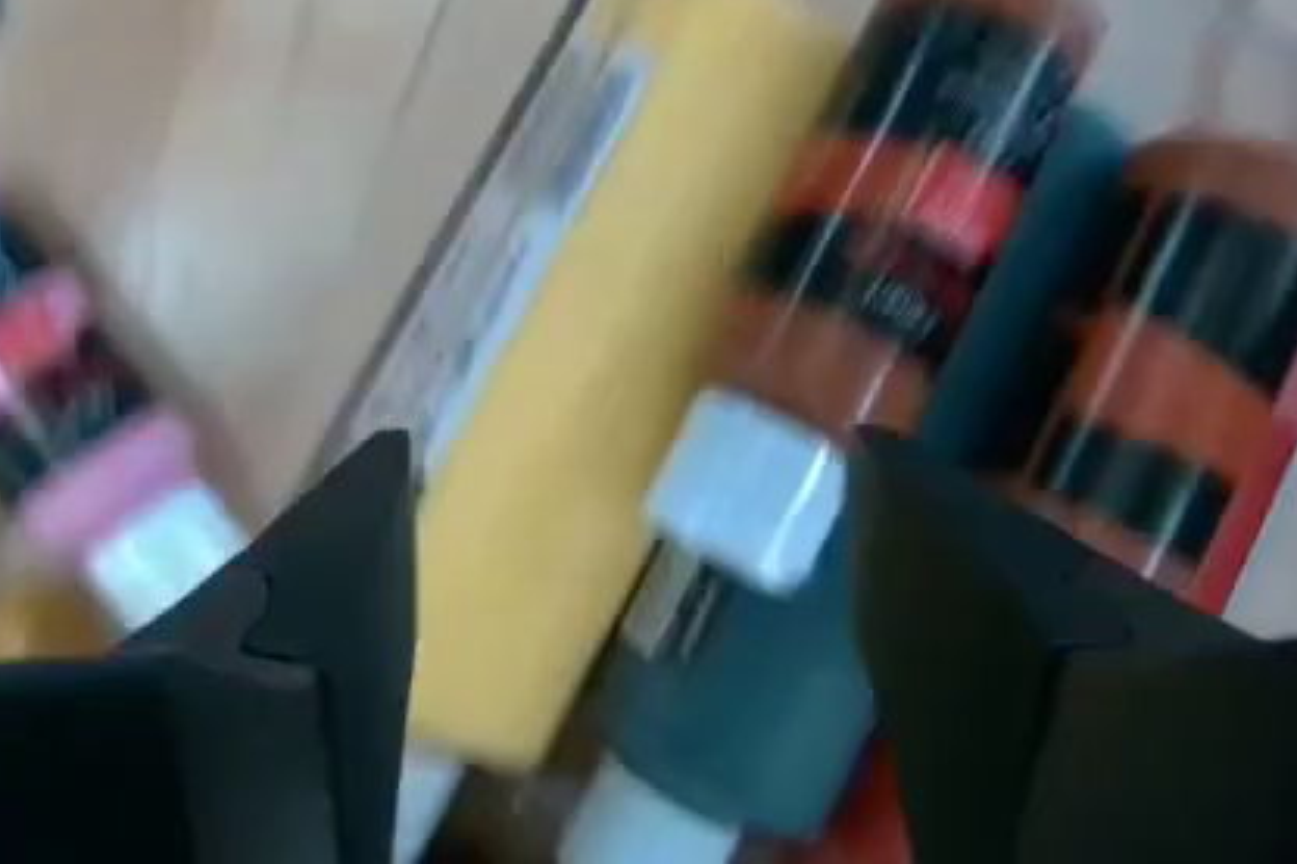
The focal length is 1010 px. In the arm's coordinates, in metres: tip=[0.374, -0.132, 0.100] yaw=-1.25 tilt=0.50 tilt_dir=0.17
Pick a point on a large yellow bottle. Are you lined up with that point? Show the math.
Large yellow bottle: pixel (587, 335)
Going straight down, the gripper lands at: (568, 479)
Error right in the image ≈ 0.004 m
Error up in the image ≈ 0.024 m
Image right, in the arm's axes = (cos(yaw), sin(yaw)) = (cos(-1.25), sin(-1.25)) = (0.315, -0.949)
Image up, in the arm's axes = (-sin(yaw), cos(yaw)) = (0.949, 0.315)
Move = error right × image right + error up × image up = 0.004 × (0.315, -0.949) + 0.024 × (0.949, 0.315) = (0.024, 0.004) m
New position = tip + move = (0.374, -0.132) + (0.024, 0.004) = (0.398, -0.128) m
Distance to move = √(0.024² + 0.004²) = 0.024 m
Lined up (within 0.02 m)? 0.024 ≥ 0.02, so no
